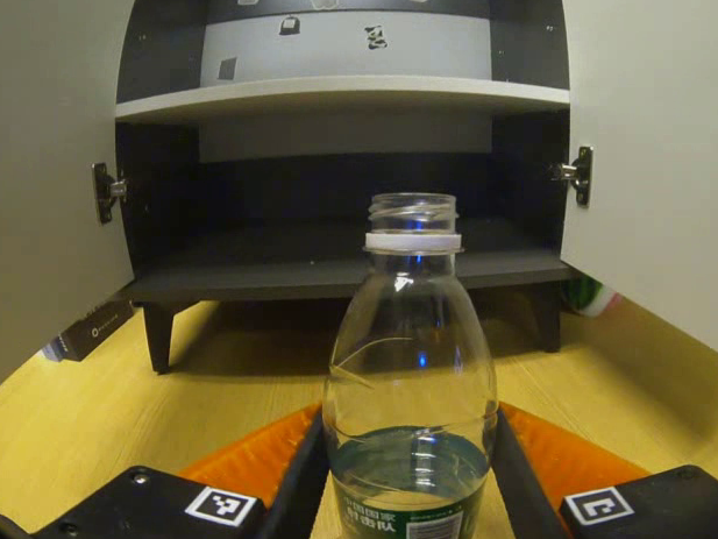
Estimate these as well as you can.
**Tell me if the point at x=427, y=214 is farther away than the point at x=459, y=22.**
Nope.

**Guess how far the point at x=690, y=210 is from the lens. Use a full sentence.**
Along the camera's viewing axis, the point at x=690, y=210 is 17.1 centimetres out.

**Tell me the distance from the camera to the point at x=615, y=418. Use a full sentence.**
The point at x=615, y=418 lies at roughly 26.8 centimetres from the camera.

